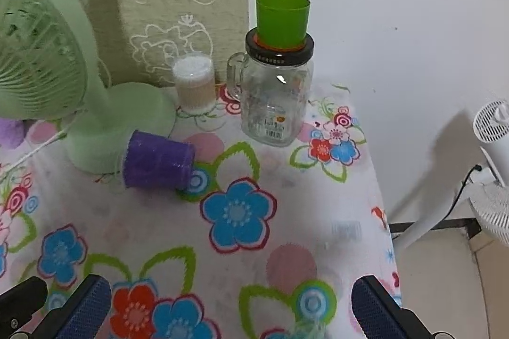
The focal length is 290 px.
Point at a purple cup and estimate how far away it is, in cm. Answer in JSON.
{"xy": [157, 165], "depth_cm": 30.5}
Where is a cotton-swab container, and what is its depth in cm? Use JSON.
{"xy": [192, 82], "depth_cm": 36.1}
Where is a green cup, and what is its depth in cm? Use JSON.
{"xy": [282, 16], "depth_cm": 22.8}
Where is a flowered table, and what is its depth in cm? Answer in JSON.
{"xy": [326, 222], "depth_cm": 32.0}
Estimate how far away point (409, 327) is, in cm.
7.1
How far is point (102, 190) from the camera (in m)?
0.357
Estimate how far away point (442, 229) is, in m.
1.071
